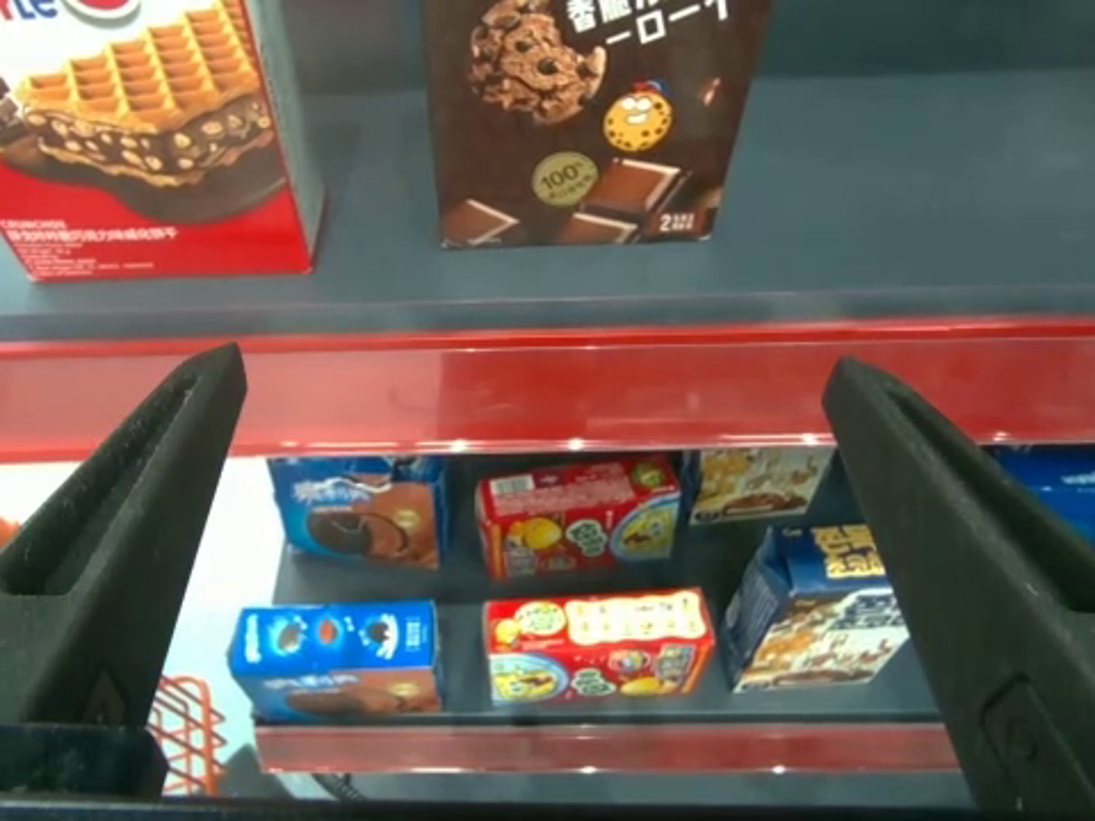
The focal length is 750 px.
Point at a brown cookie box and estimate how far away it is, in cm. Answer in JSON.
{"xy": [589, 115], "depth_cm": 20.9}
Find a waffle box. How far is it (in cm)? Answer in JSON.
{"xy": [119, 126], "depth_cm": 20.2}
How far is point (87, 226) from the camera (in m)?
0.23
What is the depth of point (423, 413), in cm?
23.6
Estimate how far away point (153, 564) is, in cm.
9.4
